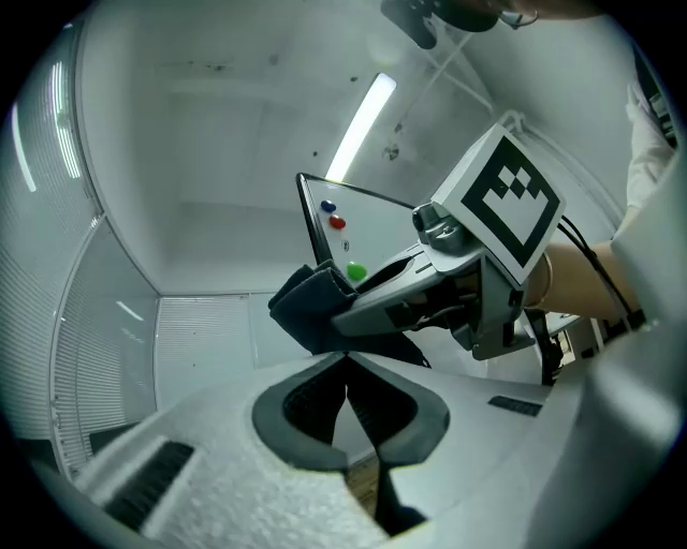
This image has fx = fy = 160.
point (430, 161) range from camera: 2.18 m.
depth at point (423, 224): 0.11 m.
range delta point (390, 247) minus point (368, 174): -2.07 m.
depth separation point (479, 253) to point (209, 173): 1.51 m.
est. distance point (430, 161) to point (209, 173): 3.34 m.
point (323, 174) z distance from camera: 2.23 m.
